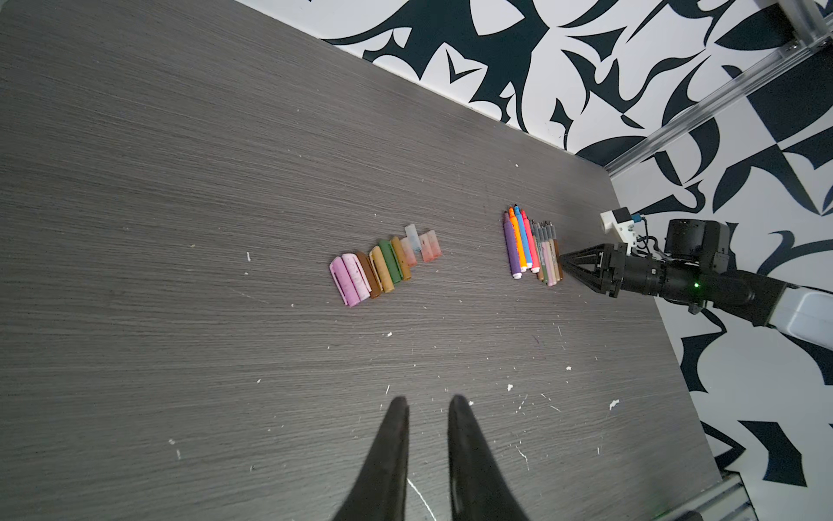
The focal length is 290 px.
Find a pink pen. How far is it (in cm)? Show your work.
Position in the image: (345, 286)
Opposite edges: (334, 260), (353, 305)
Size in pixels = sqrt((353 - 334)^2 + (305 - 260)^2) = 49 px
Actual size: about 5.7 cm
Depth = focal length * actual size / size in pixels = 290 * 5.7 / 49 = 33.7 cm
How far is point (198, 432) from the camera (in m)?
0.25
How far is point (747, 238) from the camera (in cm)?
63.6
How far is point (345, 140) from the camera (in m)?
0.44
